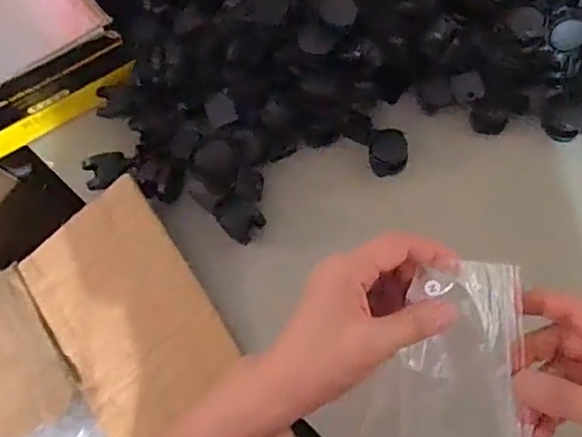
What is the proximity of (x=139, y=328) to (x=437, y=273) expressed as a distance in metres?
0.346

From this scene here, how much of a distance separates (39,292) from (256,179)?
0.823 ft

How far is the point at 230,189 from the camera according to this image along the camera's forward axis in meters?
0.625

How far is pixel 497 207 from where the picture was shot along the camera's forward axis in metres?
0.611

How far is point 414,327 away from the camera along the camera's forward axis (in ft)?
1.201

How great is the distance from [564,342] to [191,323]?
35.1 cm

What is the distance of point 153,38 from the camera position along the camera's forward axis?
68.1 centimetres

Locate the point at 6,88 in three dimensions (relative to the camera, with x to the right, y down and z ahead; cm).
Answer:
(-29.2, -13.9, 62.5)

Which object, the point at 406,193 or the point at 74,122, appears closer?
the point at 406,193

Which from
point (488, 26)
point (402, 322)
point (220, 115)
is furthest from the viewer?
point (220, 115)

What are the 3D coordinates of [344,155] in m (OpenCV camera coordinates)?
(0.062, -0.072, 0.637)

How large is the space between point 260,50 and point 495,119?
0.276 meters

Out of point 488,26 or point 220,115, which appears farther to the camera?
point 220,115

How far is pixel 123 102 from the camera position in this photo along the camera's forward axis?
0.670m

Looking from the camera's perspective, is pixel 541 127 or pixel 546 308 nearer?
pixel 546 308

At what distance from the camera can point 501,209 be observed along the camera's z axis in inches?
23.99

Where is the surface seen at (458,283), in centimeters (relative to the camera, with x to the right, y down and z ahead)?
(11.3, 4.2, 38.1)

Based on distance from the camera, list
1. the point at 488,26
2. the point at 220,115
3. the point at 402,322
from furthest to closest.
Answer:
the point at 220,115
the point at 488,26
the point at 402,322

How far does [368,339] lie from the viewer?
1.180ft

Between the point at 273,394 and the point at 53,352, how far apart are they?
0.357 meters

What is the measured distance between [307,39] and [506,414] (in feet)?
1.318

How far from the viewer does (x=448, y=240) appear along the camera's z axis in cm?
61.8

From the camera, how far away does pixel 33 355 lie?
0.641m
